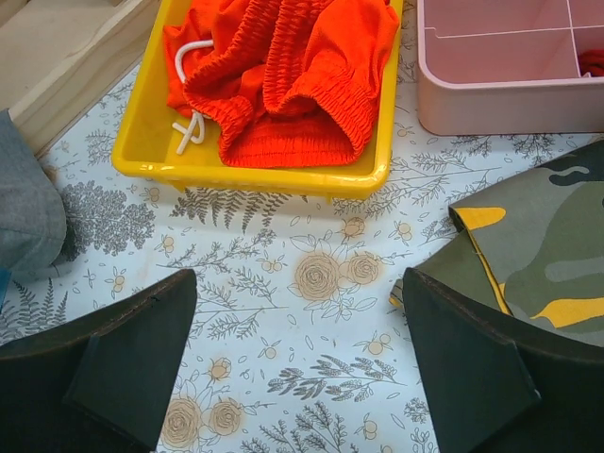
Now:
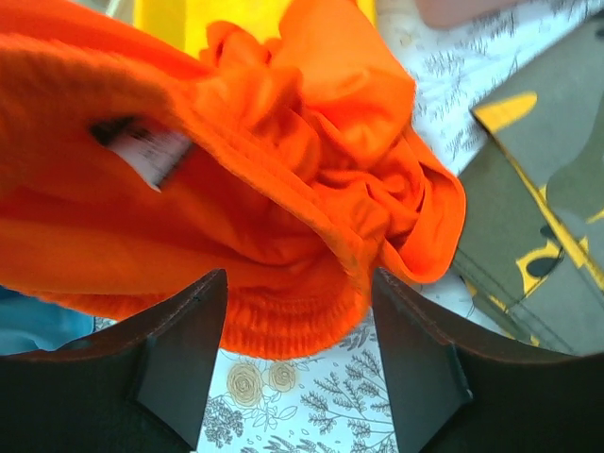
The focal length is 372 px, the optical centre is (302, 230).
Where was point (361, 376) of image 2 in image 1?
[311, 427]
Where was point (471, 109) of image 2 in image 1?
[450, 206]
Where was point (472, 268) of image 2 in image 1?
hidden
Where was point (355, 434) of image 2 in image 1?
out of view
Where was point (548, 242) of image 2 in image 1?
hidden
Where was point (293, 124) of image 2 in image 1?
moved
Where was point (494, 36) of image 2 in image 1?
[471, 152]
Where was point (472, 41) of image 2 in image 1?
[454, 151]
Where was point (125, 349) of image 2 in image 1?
on the gripper
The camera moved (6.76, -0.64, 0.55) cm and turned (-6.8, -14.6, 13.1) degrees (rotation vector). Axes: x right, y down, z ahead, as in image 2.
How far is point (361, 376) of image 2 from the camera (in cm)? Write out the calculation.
Match in image 1: (311, 427)
Lens distortion: small
Corrected for the turn = (311, 427) rotated by (6.8, 14.6, -13.1) degrees = (445, 365)
Parallax in x = 445 - 361 = 84 px
Pixels from centre = 445 - 302 = 143 px
Depth = (focal length * move right - pixels from centre * move ahead) / parallax = (372 * 6.76 - 143 * 0.55) / 84 = (2514.72 - 78.65) / 84 = 2436.07 / 84 = 29.0 cm
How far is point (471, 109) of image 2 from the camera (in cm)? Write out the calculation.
Match in image 1: (450, 206)
Lens distortion: small
Corrected for the turn = (450, 206) rotated by (6.8, 14.6, -13.1) degrees = (562, 103)
Parallax in x = 562 - 471 = 91 px
Pixels from centre = 562 - 302 = 260 px
Depth = (focal length * move right - pixels from centre * move ahead) / parallax = (372 * 6.76 - 260 * 0.55) / 91 = (2514.72 - 143) / 91 = 2371.72 / 91 = 26.1 cm
